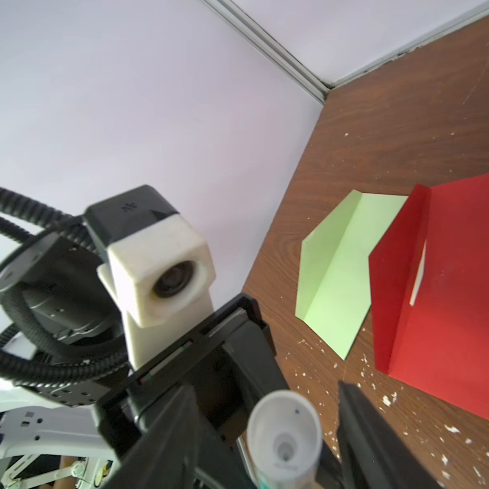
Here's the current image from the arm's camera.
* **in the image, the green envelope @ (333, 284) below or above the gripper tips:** above
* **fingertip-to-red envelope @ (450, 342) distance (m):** 0.277
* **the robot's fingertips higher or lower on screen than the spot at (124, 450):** higher
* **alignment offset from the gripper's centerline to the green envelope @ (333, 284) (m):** right by 0.128 / down by 0.174
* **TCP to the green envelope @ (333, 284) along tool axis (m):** 0.327
